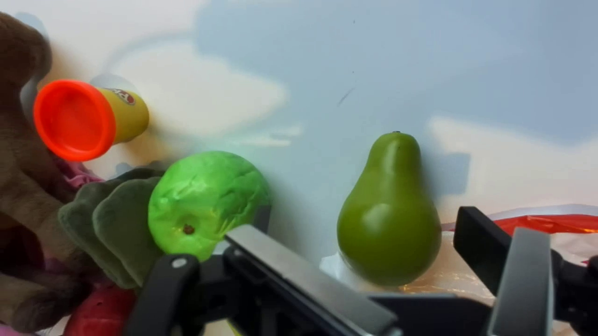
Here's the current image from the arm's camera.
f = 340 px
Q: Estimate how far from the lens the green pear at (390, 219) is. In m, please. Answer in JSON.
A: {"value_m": 0.194}
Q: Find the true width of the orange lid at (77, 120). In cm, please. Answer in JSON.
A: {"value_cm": 5.3}
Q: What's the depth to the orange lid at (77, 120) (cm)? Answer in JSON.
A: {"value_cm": 22.0}
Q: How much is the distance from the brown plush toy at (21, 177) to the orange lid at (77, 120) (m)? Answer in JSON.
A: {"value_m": 0.059}
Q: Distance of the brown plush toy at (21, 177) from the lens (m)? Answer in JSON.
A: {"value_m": 0.231}
